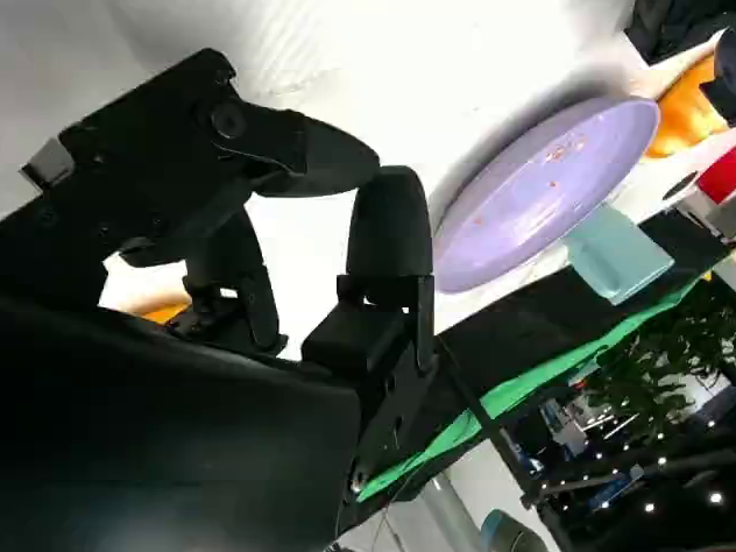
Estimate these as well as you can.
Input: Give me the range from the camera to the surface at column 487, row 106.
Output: 241 mm
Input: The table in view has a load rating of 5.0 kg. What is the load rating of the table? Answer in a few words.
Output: 5.0 kg
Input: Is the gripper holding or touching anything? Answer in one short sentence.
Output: The gripper does not appear to be holding anything.
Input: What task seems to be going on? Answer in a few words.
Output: Tabletop object handling by a robot
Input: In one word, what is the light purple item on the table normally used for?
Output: Serving
